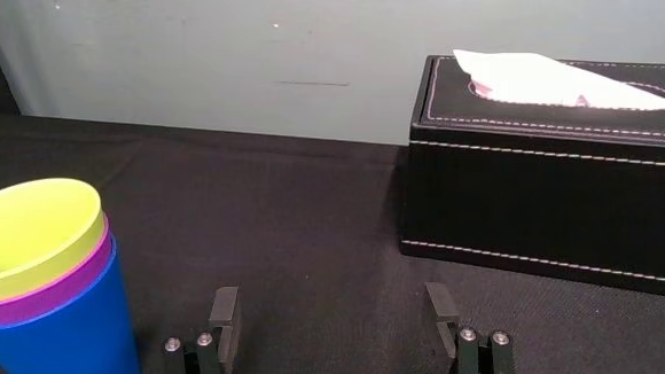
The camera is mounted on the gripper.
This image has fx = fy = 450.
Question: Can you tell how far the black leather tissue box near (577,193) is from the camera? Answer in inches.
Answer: 9.5

